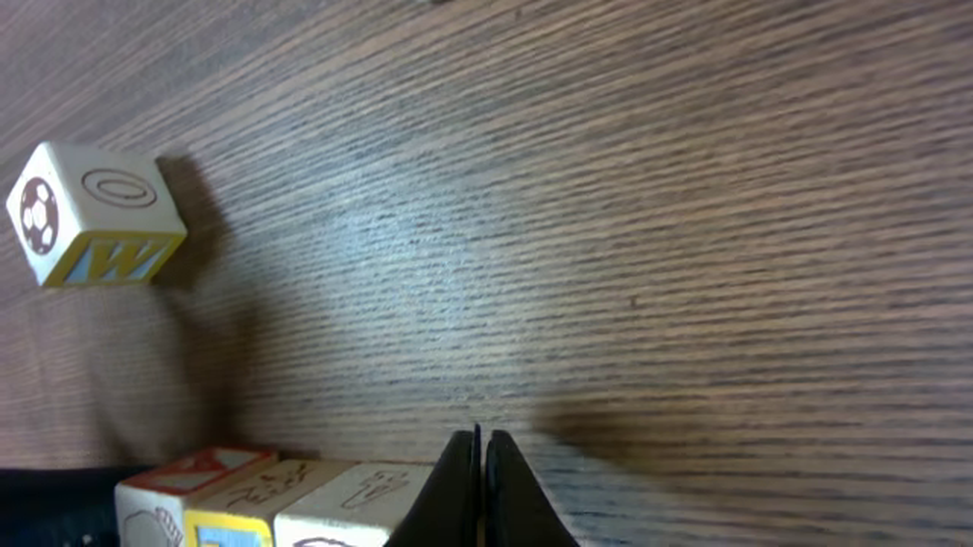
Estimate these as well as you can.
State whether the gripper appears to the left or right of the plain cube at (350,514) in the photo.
right
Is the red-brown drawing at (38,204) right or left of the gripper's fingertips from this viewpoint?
left
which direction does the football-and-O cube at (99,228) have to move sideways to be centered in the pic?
right
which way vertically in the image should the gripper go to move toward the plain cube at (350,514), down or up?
down
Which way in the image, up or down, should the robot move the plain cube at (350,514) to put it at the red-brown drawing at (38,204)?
up
